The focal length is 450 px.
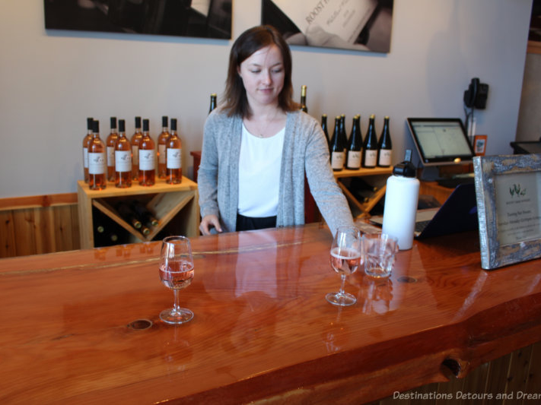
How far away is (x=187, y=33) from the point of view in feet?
8.63

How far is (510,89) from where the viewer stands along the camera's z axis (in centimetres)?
414

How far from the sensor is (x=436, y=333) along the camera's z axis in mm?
930

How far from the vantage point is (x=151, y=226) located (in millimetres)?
2518

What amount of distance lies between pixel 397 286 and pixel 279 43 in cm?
99

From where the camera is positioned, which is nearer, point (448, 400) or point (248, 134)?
point (448, 400)

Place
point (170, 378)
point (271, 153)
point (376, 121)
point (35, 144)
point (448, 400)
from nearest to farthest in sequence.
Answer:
point (170, 378) → point (448, 400) → point (271, 153) → point (35, 144) → point (376, 121)

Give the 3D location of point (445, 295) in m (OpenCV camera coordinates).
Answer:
(0.42, 0.22, 1.09)

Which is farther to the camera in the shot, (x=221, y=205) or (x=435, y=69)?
(x=435, y=69)

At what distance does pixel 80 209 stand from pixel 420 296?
1.98m

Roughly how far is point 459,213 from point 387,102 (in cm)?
220

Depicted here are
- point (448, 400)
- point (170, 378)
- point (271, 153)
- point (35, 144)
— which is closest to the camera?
point (170, 378)

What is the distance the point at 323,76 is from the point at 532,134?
109 inches

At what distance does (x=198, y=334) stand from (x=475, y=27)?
12.7 feet

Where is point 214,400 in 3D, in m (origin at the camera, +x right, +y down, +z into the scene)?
(-0.09, 0.31, 0.70)

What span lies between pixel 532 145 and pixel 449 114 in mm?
746

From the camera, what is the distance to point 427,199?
2.52 metres

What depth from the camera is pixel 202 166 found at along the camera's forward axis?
1.93m

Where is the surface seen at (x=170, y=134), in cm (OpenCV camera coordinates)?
(-57, -39, 259)

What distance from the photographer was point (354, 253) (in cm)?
102

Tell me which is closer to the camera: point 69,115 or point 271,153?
point 271,153

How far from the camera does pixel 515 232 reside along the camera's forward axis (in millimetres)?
1314

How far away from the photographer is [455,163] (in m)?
3.51
